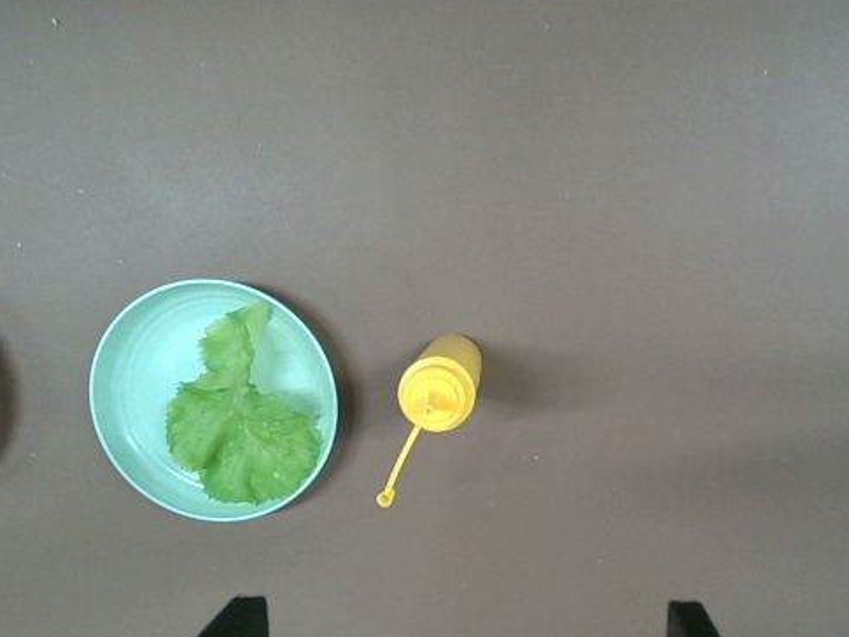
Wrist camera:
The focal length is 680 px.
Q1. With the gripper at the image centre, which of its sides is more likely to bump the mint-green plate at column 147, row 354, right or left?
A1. left

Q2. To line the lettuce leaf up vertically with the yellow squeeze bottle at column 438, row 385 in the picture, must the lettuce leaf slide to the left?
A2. no

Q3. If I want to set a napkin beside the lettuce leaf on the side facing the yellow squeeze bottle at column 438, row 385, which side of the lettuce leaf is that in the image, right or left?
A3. right

